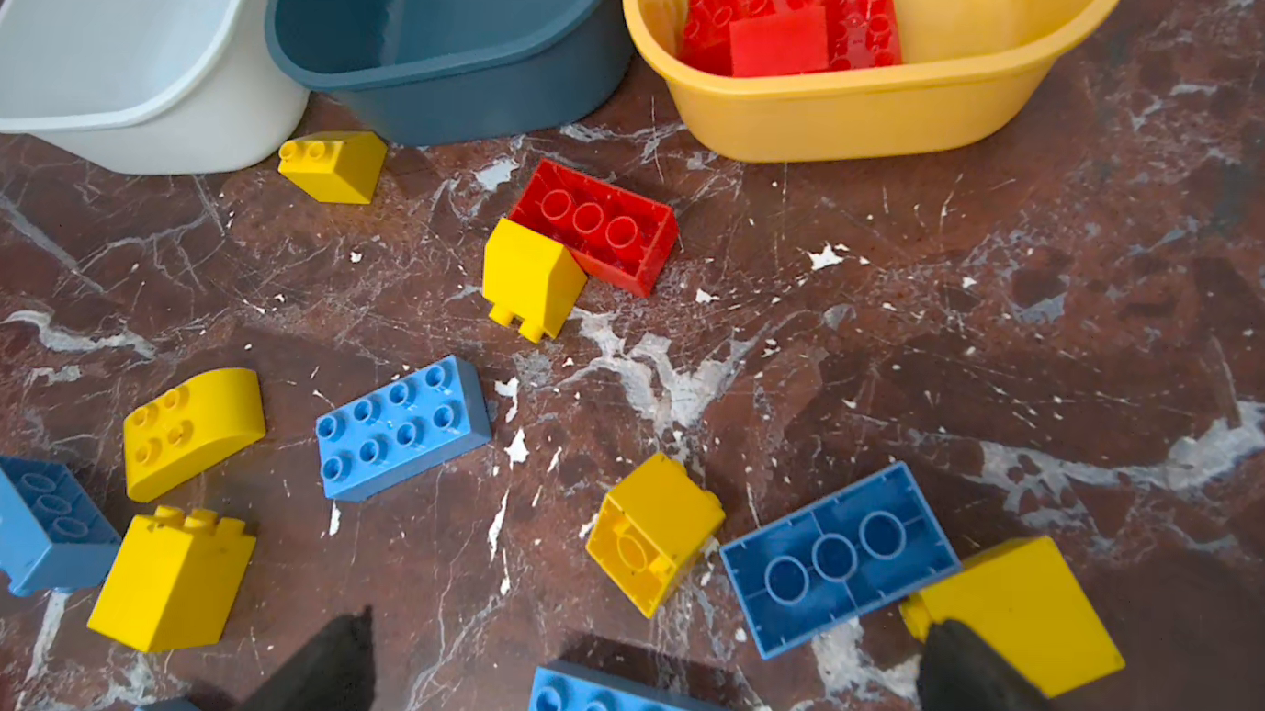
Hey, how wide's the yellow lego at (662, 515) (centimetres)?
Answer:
roughly 3.3cm
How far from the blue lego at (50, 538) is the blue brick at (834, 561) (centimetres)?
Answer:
roughly 30.5cm
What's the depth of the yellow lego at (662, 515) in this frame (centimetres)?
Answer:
roughly 20.4cm
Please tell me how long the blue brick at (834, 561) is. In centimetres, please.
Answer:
roughly 6.5cm
